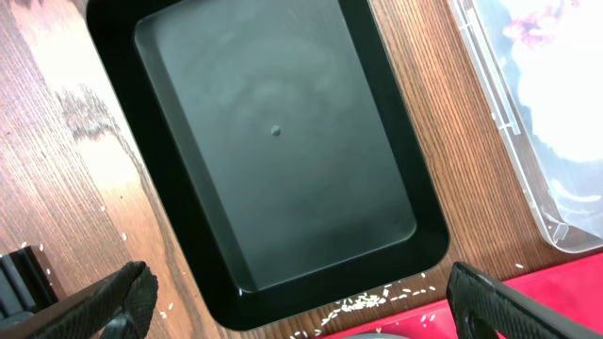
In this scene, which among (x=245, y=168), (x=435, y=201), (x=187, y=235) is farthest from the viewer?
(x=245, y=168)

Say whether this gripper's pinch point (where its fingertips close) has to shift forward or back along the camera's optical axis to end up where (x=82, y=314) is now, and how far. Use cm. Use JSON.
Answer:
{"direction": "back", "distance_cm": 2.9}

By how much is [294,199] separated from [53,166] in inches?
8.57

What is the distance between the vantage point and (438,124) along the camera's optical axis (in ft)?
0.823

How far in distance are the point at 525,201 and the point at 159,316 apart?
0.339 m

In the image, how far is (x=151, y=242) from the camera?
273 mm

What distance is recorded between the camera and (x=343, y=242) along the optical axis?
264mm

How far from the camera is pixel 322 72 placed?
0.249 m

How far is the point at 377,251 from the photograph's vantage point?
262 millimetres

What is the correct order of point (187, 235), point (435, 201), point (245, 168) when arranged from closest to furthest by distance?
point (435, 201) < point (187, 235) < point (245, 168)

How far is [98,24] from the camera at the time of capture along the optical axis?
22.3 cm

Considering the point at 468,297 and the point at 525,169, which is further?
the point at 525,169

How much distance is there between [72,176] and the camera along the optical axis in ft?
0.887

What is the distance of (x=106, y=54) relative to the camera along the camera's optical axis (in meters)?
0.225

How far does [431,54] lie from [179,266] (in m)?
0.283

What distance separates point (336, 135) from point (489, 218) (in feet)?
0.485

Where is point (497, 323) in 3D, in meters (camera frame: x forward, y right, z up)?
(0.072, 0.046, -0.036)

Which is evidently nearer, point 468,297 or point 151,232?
point 468,297

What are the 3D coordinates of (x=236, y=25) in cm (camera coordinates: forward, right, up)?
(24.9, -5.3, 11.8)

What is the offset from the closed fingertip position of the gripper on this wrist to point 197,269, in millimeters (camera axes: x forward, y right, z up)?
(142, -81, -44)

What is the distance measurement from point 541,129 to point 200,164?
277mm

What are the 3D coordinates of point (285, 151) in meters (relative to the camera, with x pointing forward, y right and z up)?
(0.257, -0.015, 0.016)

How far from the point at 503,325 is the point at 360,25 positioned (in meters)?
0.220

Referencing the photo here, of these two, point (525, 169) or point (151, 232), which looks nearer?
point (525, 169)

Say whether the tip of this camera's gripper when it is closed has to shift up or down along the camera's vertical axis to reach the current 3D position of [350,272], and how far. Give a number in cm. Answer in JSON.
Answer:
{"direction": "down", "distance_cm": 5.1}

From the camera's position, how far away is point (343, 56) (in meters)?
0.247

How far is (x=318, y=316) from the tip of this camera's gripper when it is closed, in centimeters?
20.5
